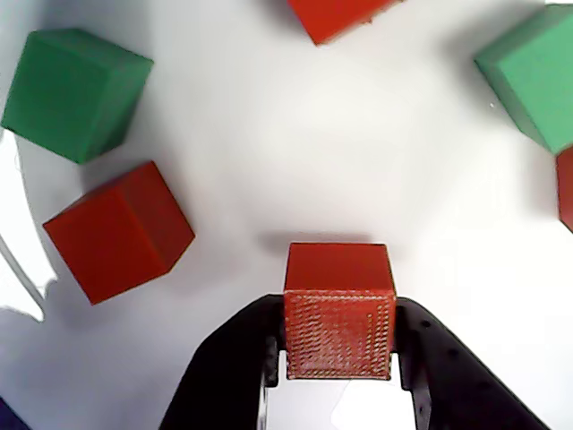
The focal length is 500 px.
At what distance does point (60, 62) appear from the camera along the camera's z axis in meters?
0.079

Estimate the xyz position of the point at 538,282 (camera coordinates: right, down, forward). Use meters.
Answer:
(0.056, 0.018, 0.116)

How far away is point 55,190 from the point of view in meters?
0.113

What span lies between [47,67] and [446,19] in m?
0.085

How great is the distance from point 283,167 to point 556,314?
8.3 centimetres

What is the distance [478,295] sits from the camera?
118mm

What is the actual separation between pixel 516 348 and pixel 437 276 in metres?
0.035

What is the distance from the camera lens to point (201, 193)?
112 mm

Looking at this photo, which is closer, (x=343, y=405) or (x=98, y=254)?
(x=98, y=254)

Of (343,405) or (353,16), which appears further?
(343,405)

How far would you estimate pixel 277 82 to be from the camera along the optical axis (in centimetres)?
10.3

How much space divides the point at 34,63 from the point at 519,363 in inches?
5.67

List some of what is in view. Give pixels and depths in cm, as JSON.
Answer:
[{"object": "white plate", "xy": [296, 134], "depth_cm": 10.7}, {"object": "red cube", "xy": [337, 296], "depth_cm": 9.4}]

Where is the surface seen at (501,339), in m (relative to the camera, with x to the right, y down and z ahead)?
(0.049, 0.035, 0.122)

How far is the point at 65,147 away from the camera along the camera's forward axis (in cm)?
8.5

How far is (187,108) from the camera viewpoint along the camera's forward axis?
0.106 m

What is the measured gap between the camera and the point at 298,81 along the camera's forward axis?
10.3 centimetres
